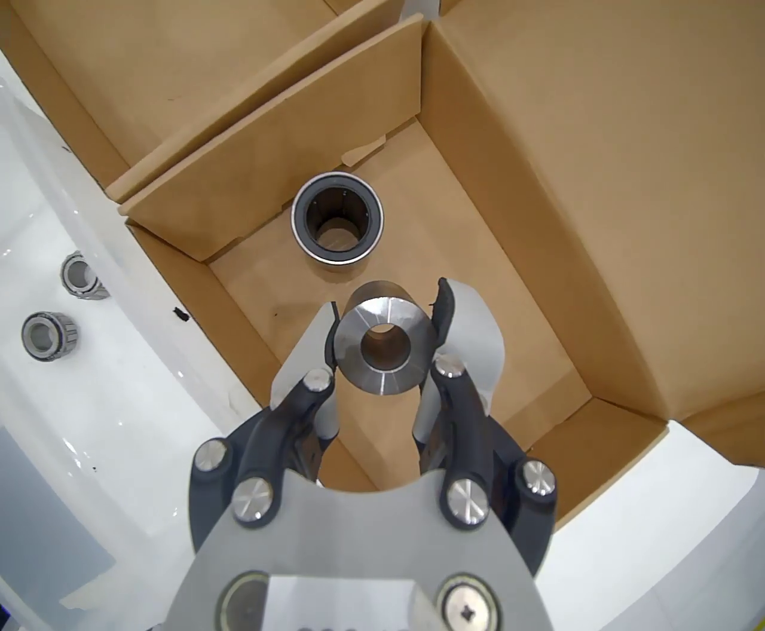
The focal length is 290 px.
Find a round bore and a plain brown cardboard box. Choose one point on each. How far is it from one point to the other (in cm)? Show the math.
Round bore: pixel (336, 209), depth: about 19.1 cm
Plain brown cardboard box: pixel (136, 84), depth: about 20.2 cm
Gap in the image plane: about 18.8 cm
Depth gap = 20.2 - 19.1 = 1.1 cm
Distance = sqrt(gap in the image plane^2 + depth gap^2) = sqrt(18.8^2 + 1.1^2) = 18.8 cm
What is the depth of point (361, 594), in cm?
4.3
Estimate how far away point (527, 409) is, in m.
0.240
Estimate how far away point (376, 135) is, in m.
0.205
